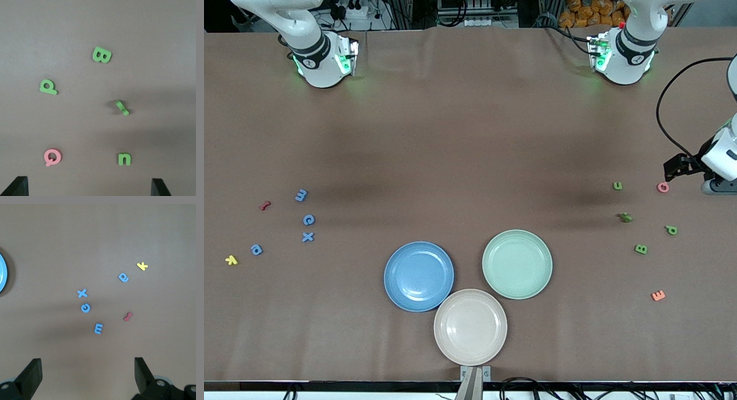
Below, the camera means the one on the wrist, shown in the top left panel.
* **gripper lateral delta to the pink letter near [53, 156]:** Left: 8.9 centimetres
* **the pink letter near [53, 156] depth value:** 41.3 centimetres
